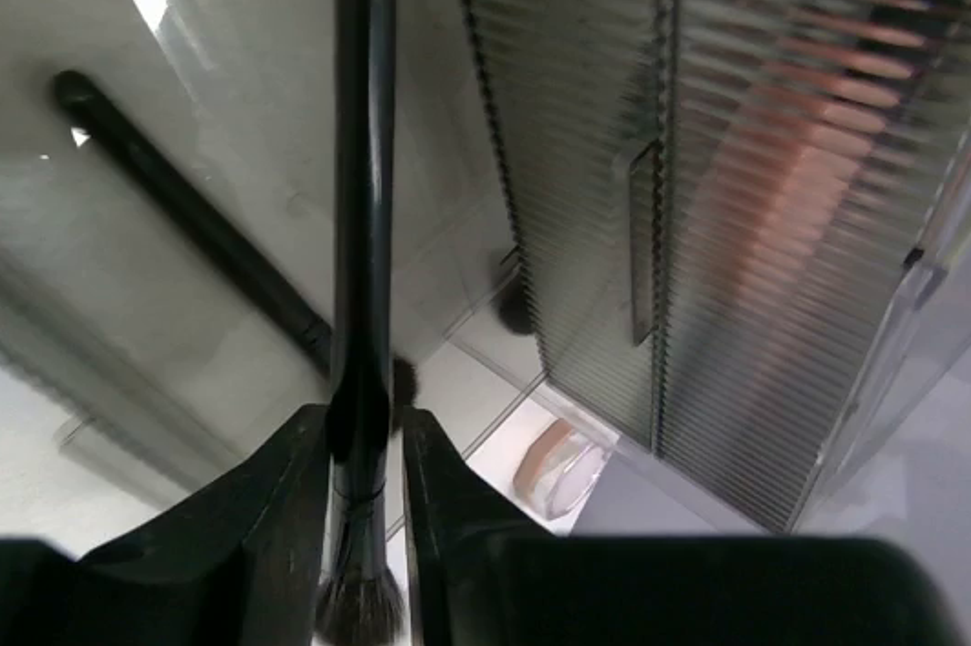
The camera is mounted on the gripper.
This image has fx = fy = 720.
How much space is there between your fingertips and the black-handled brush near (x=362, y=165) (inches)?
The black-handled brush near (x=362, y=165) lies roughly 2.2 inches from the fingertips.
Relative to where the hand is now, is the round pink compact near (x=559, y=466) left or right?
Relative to the end effector, the round pink compact near (x=559, y=466) falls on the right.
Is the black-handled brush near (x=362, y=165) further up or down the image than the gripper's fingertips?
In the image, the black-handled brush near (x=362, y=165) appears further up.
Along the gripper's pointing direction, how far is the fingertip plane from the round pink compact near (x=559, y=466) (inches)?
The approach depth from the fingertips to the round pink compact near (x=559, y=466) is about 5.7 inches.
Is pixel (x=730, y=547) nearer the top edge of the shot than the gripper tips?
No.
